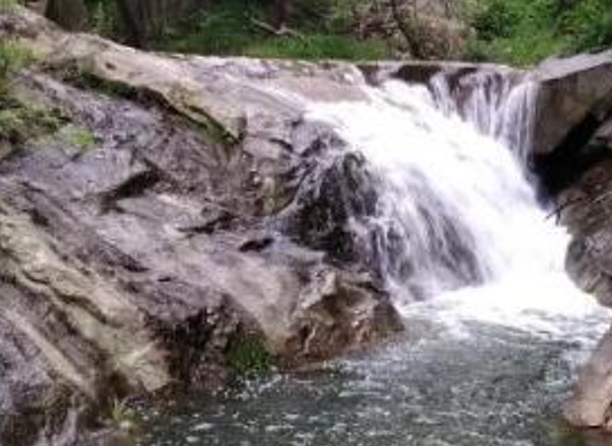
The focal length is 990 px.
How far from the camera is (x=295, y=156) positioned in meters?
11.9

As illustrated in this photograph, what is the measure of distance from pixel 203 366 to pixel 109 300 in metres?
1.00

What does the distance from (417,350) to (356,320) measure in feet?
2.34

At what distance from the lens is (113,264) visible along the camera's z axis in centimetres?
903

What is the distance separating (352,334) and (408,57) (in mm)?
12777

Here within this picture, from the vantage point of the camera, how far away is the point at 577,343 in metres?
10.0

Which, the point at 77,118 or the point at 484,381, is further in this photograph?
the point at 77,118

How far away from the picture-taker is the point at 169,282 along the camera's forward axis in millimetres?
9182

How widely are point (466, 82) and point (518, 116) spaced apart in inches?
49.6

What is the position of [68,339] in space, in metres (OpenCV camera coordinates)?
(-1.86, 0.92, 8.03)

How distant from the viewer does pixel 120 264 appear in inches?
357

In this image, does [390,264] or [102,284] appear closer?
[102,284]

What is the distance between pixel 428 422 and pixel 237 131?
512cm

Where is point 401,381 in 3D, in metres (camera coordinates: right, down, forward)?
(0.85, 1.41, 8.74)

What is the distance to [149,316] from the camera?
340 inches

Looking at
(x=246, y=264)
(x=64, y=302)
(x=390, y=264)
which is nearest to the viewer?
(x=64, y=302)

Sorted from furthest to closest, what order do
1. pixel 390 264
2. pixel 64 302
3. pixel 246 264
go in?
1. pixel 390 264
2. pixel 246 264
3. pixel 64 302

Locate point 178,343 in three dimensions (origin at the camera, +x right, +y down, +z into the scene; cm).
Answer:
(-109, 105, 871)

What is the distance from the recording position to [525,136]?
14671mm

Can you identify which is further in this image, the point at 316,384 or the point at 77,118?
the point at 77,118

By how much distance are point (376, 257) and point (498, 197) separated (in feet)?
9.45

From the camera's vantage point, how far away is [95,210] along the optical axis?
9763 mm

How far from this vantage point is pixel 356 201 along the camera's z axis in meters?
12.1
